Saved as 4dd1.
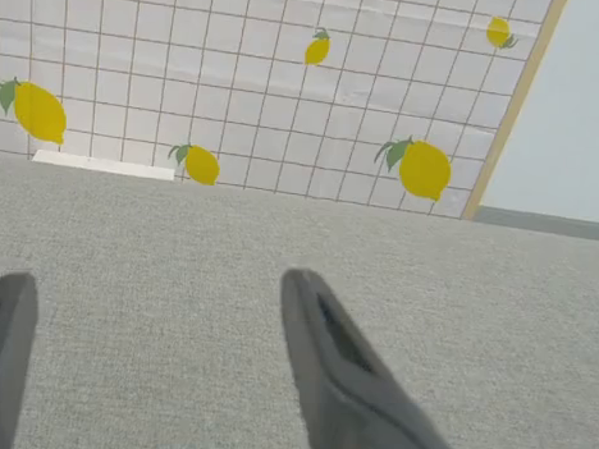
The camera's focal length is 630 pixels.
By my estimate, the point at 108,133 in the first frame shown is 90.8 centimeters from the camera.
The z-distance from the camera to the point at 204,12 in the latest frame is 84.9 centimeters.
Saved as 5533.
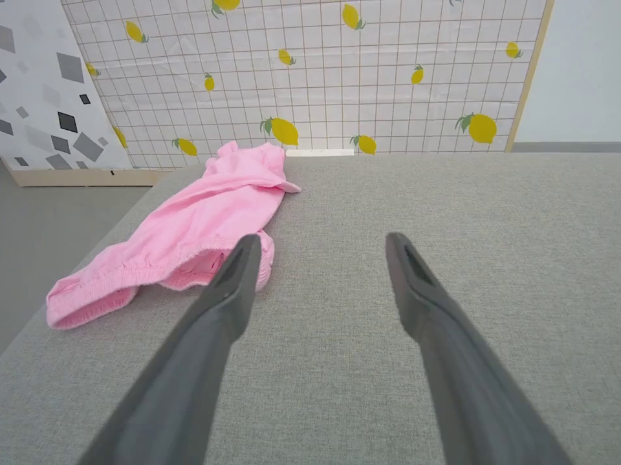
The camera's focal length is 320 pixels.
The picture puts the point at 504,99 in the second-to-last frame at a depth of 97.7 centimeters.
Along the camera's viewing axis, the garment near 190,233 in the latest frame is 28.3 centimeters out.
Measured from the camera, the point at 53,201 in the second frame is 115.3 centimeters away.
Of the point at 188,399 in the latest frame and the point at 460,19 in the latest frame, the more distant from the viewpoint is the point at 460,19 in the latest frame.
